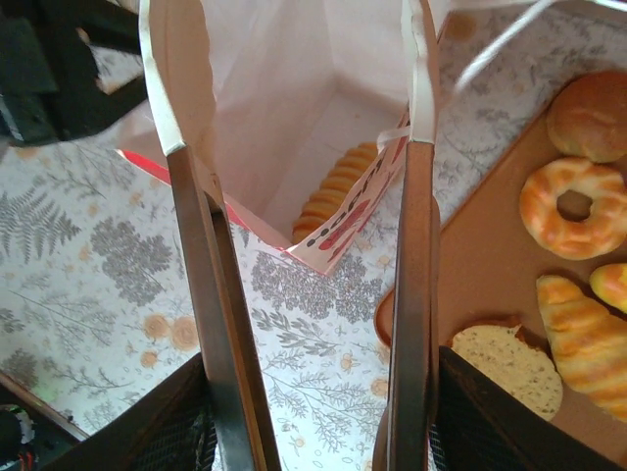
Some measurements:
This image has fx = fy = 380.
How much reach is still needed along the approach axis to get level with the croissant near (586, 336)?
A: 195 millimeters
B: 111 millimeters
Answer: A
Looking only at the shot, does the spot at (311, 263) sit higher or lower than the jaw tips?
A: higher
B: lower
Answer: A
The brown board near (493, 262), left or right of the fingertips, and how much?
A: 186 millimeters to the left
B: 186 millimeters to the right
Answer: B
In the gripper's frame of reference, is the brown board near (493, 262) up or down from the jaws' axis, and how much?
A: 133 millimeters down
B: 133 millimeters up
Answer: A
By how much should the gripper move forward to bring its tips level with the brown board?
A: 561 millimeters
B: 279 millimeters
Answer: B
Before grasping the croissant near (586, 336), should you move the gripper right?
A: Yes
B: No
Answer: A
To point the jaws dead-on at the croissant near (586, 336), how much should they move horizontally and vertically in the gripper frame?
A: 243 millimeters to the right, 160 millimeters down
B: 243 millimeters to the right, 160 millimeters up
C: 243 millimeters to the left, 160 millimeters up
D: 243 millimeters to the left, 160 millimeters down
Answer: A
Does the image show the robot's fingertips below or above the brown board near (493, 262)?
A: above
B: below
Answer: B
